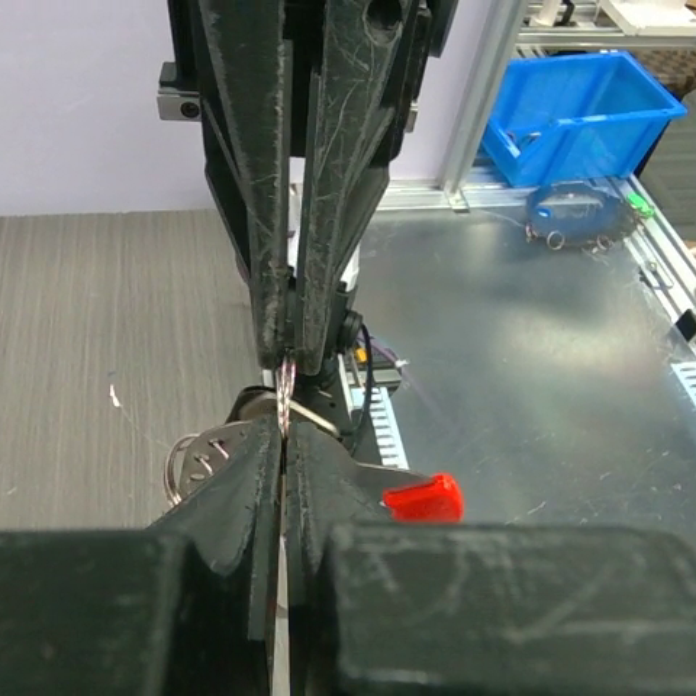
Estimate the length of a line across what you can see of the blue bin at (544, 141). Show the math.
Real span ≈ 18.3 cm
Opposite edges: (578, 56), (588, 177)
Apparent span = √((588 − 578)² + (177 − 56)²) = 121 px
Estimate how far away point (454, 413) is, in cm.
64.9
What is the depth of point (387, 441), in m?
0.622
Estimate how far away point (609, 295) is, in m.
0.772
